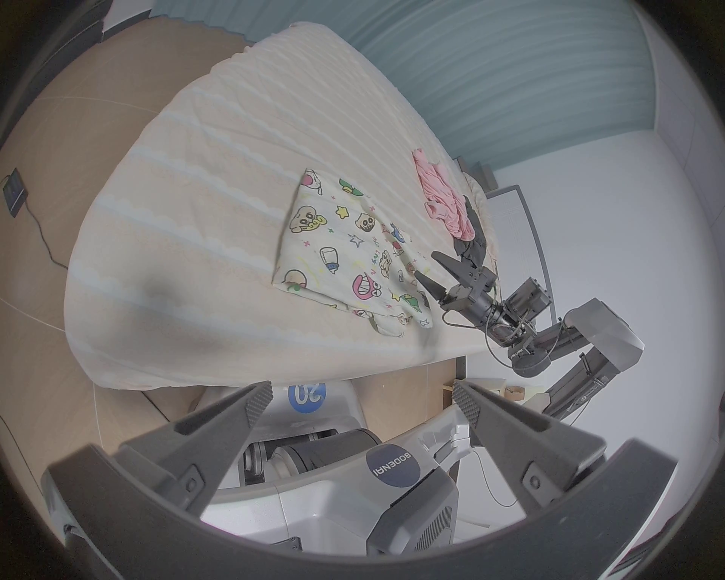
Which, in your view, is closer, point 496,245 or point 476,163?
point 496,245

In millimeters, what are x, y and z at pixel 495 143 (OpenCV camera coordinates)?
(1294, -1410, 1364)

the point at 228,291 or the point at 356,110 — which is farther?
the point at 356,110

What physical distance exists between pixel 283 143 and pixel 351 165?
0.159 m

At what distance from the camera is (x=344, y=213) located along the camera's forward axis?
283 millimetres

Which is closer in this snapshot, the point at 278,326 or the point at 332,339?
the point at 278,326

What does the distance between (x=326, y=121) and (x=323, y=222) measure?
30.0cm

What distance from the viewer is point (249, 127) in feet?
0.736

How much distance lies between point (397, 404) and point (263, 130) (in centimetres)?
128.1

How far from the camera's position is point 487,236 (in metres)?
1.290

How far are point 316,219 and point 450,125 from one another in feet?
6.187

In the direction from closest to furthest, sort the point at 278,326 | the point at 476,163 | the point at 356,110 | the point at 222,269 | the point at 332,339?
the point at 222,269 < the point at 278,326 < the point at 332,339 < the point at 356,110 < the point at 476,163

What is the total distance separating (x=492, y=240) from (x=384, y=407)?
140.4 cm

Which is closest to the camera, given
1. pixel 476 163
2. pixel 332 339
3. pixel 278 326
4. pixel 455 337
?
pixel 278 326

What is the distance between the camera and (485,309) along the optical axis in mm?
302

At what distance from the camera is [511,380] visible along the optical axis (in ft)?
4.208

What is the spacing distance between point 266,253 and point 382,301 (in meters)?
0.182

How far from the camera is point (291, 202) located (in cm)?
26.1

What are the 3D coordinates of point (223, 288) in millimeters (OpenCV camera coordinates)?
(-145, -2, 181)

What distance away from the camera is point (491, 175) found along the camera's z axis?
1658mm

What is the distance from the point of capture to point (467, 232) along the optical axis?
747mm

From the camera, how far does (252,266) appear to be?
0.682 feet

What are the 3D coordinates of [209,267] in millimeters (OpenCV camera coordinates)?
(-158, -24, 174)
